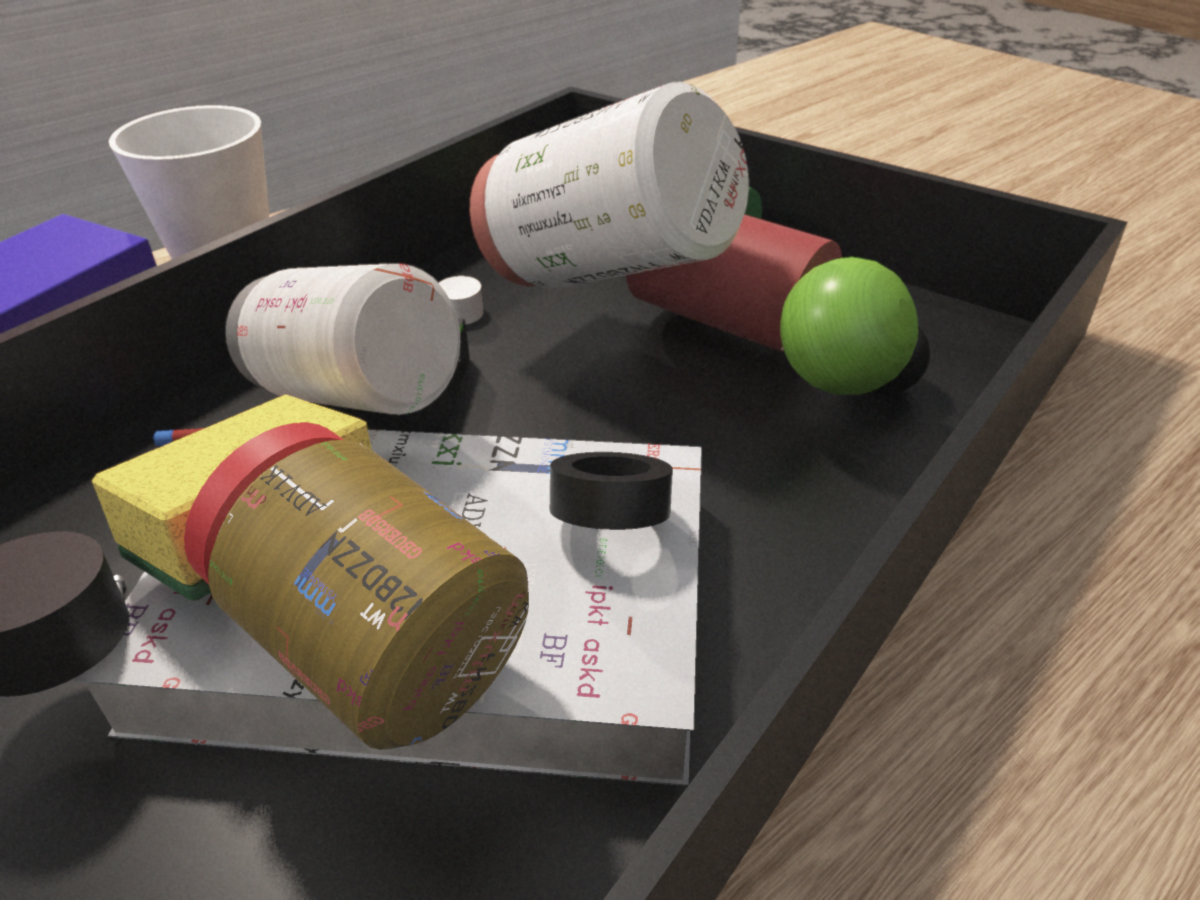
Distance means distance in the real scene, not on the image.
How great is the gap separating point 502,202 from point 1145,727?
0.375m

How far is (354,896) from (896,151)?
0.714 meters

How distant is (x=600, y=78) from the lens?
114.0cm

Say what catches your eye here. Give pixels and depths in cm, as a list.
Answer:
- cup (197, 182): 56.9 cm

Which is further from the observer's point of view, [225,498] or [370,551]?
[225,498]

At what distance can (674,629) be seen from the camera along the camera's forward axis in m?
0.341

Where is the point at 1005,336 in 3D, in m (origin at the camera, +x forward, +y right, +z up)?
(0.555, 0.245, 0.069)

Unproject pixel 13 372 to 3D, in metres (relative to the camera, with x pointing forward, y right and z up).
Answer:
(0.443, -0.283, 0.037)

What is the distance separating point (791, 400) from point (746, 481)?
75 millimetres

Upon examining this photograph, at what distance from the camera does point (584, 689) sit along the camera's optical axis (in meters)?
0.321

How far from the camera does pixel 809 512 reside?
0.439m

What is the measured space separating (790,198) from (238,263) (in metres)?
0.358

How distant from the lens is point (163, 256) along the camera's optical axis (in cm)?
65.8

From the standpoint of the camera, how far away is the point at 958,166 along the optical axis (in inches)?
29.93

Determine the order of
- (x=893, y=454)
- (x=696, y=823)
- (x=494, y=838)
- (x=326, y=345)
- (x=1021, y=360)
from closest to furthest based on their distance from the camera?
(x=696, y=823) < (x=494, y=838) < (x=326, y=345) < (x=1021, y=360) < (x=893, y=454)

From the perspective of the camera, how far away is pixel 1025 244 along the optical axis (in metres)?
0.545

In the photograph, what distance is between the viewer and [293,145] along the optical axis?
0.920 m

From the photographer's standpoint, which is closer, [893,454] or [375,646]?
[375,646]
